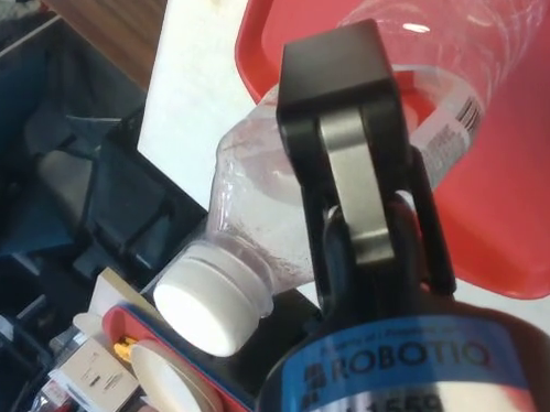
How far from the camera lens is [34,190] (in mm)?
1992

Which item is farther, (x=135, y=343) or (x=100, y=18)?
(x=135, y=343)

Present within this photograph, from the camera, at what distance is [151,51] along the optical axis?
60.0cm

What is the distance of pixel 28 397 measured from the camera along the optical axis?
148.85 inches

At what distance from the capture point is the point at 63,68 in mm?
2376

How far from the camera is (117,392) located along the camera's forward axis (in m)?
1.361

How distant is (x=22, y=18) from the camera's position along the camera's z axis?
6.972 ft

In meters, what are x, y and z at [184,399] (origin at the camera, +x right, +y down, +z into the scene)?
(-0.173, 0.371, 1.286)

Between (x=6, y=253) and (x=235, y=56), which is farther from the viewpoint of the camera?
(x=6, y=253)

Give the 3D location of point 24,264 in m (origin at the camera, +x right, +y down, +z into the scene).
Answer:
(-1.606, 0.380, 4.342)

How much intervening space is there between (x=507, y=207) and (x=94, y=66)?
2028mm

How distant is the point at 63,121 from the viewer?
2.661 metres

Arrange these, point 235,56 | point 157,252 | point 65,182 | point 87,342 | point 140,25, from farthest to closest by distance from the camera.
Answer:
1. point 65,182
2. point 157,252
3. point 87,342
4. point 140,25
5. point 235,56

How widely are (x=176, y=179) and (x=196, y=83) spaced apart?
0.150 m

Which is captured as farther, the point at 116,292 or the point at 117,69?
the point at 117,69

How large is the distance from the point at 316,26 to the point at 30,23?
1.984 m

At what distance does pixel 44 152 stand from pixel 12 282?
232.5 cm

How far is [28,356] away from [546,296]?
2.790m

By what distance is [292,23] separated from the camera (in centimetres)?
42.2

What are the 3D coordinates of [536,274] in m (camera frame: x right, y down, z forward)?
(0.167, 0.044, 0.428)

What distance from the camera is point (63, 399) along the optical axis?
1545 millimetres

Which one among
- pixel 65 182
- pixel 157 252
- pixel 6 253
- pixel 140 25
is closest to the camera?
pixel 140 25

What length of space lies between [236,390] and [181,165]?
0.655m
